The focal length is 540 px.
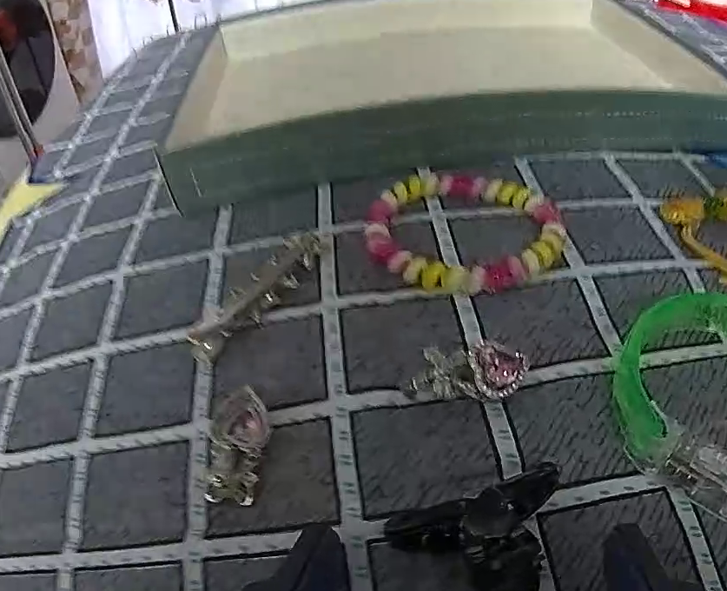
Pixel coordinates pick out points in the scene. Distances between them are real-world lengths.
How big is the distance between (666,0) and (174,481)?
6.827ft

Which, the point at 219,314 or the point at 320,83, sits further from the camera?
the point at 320,83

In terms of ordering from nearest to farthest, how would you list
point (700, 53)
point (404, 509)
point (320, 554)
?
point (320, 554) < point (404, 509) < point (700, 53)

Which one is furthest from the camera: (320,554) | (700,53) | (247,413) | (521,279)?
(700,53)

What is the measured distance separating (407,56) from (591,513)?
0.975ft

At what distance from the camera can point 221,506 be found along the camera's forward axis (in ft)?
0.44

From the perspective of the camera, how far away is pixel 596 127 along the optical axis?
0.721 ft

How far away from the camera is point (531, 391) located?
0.14 m

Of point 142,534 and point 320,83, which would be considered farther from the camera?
point 320,83

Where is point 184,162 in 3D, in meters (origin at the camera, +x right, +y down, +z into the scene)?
(-0.074, -0.056, 0.208)

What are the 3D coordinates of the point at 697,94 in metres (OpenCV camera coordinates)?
(0.150, -0.104, 0.207)

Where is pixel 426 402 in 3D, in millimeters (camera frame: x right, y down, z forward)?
(18, 30, 147)

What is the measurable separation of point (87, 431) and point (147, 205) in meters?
0.12

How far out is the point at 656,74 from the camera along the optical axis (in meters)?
0.30

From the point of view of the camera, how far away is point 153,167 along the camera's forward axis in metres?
0.27

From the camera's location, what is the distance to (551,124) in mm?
217

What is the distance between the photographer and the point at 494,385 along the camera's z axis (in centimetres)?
14.2

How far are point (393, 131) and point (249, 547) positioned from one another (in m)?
0.16

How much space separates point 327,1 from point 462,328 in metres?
0.30

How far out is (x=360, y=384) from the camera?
0.15 meters

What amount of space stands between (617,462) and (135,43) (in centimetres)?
212.0

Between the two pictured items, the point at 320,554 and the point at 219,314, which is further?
the point at 219,314

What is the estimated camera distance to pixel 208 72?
303 millimetres
